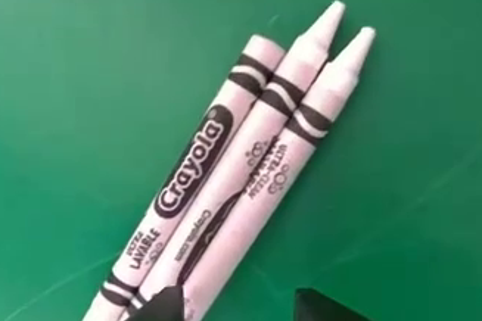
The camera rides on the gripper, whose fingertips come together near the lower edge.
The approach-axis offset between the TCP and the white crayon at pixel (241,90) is 1.2 centimetres.
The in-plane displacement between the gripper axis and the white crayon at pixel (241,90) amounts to 0.1 centimetres left and 4.7 centimetres up.
